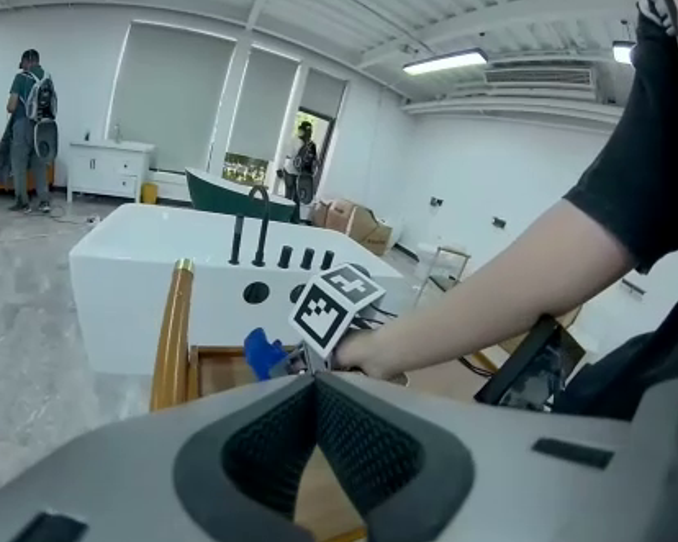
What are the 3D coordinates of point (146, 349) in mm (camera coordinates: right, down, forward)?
(-753, 328, 799)

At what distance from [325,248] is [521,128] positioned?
3.26 m

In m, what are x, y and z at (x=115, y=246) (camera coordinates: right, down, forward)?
(-0.784, -0.076, 0.671)

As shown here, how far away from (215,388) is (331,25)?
3755 mm

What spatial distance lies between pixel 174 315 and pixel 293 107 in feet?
12.81

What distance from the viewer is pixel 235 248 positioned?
84.1 centimetres

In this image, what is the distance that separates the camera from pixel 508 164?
2803 millimetres

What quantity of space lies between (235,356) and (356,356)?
21.5cm

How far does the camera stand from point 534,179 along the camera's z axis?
8.367ft

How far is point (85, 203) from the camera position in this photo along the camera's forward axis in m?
1.97

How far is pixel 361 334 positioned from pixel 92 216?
9.887 feet

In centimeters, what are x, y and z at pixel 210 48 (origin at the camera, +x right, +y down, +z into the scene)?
(-164.8, -296.6, 228.7)

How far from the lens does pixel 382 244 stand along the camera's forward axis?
3665 mm

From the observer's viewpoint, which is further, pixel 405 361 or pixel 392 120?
pixel 392 120

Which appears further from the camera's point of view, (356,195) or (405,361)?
(356,195)

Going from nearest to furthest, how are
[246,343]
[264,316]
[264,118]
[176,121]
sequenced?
[246,343], [264,316], [176,121], [264,118]

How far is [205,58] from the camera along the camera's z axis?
2328 millimetres

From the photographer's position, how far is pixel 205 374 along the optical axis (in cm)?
31.6

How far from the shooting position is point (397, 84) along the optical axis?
336.0cm

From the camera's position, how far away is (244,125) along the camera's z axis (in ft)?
10.01

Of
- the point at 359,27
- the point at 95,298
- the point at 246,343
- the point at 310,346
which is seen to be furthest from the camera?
the point at 359,27

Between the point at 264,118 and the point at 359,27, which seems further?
the point at 264,118

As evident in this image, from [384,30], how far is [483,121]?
1.88m
